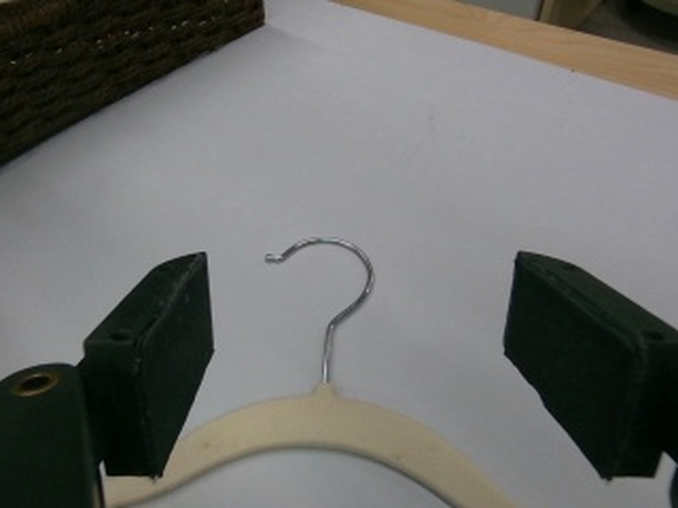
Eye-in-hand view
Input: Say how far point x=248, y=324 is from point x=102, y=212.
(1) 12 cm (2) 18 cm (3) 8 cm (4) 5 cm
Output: 1
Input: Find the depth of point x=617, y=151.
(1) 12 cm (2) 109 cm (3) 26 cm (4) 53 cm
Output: 3
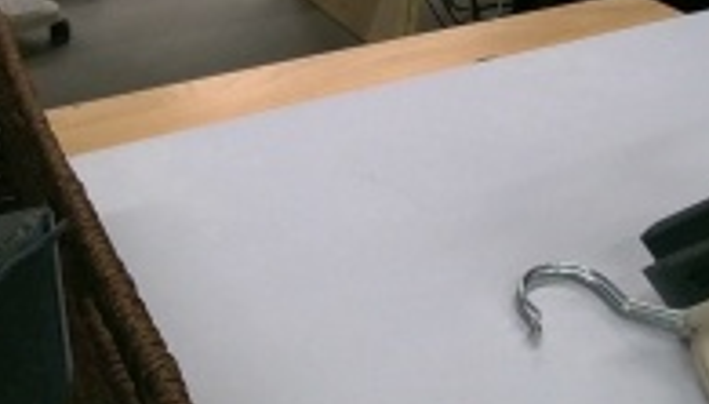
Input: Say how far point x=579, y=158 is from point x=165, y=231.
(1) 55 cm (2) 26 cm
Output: 2
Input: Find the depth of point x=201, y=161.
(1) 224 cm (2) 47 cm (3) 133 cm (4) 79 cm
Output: 2
